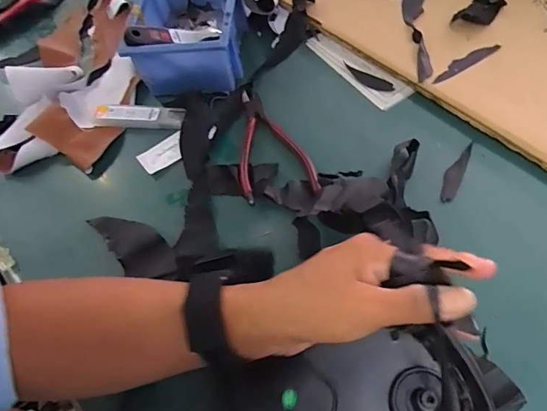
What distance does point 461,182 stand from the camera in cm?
42.2

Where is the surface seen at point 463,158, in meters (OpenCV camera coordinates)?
(0.197, -0.049, 0.436)

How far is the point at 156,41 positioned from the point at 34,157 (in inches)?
7.30

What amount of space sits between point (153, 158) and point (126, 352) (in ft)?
0.820

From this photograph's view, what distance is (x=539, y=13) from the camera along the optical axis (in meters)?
0.519

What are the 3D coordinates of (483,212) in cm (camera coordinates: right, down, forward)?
(20.1, 0.6, 40.6)

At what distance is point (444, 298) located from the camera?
0.237 meters

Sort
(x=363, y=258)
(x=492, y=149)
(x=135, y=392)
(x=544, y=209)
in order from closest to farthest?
(x=363, y=258) < (x=135, y=392) < (x=544, y=209) < (x=492, y=149)

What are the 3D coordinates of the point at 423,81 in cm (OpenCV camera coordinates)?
(16.9, -13.9, 47.3)

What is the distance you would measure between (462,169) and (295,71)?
0.236 metres

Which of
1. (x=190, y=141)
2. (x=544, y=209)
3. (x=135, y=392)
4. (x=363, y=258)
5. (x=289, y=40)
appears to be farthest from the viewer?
(x=289, y=40)

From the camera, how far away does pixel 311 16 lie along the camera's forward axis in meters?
0.551

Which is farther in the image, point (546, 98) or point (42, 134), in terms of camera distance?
point (42, 134)

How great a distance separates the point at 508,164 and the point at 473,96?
8.7cm

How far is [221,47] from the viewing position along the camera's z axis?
44.9cm

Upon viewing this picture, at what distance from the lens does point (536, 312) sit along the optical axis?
0.358 meters

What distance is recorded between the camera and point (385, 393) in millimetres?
295

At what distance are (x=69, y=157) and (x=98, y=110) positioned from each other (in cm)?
6.4

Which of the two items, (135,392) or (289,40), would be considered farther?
(289,40)

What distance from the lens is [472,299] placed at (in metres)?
0.234

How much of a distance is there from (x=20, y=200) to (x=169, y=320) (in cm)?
29.8

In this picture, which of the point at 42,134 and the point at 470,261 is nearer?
the point at 470,261

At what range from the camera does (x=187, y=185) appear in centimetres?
45.9
